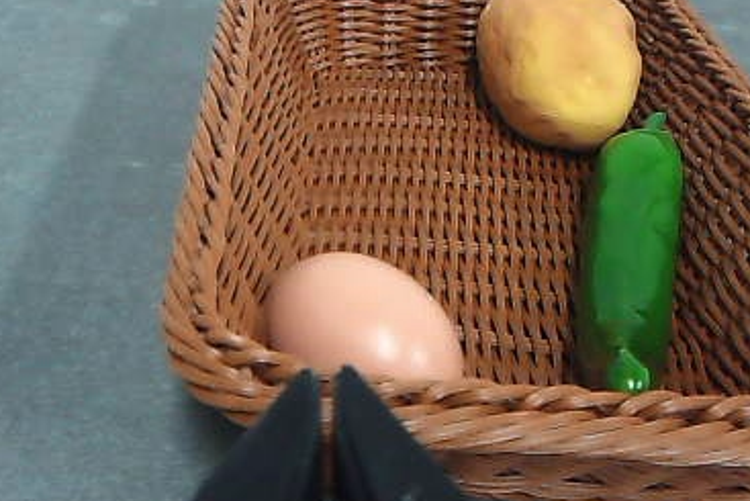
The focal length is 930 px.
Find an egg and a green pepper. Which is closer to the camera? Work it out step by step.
Egg: pixel (342, 309), depth ≈ 23.8 cm
Green pepper: pixel (632, 203), depth ≈ 31.1 cm
Comparison: 23.8 < 31.1
Closer: egg
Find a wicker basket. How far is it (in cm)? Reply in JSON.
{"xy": [350, 135], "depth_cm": 38.6}
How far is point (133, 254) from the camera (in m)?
0.320
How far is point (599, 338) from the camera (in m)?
0.264
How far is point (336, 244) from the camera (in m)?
0.325
